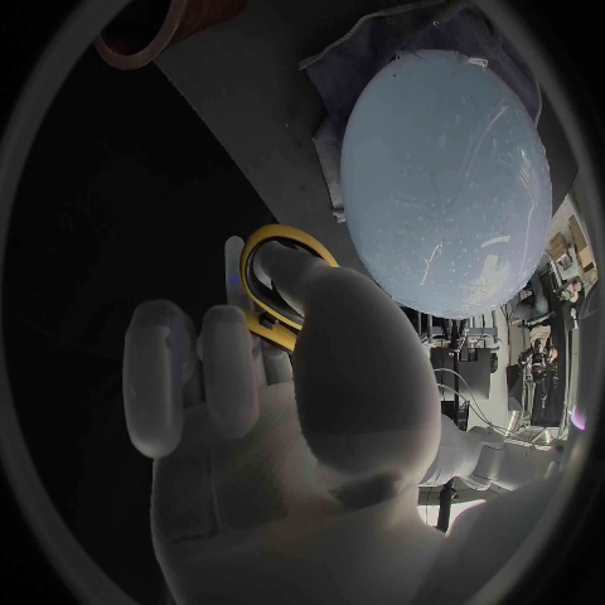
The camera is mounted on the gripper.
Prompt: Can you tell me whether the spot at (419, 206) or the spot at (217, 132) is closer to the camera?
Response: The spot at (419, 206).

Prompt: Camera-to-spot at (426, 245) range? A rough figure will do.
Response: 7 centimeters.

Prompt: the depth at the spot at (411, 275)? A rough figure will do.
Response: 9 centimeters.

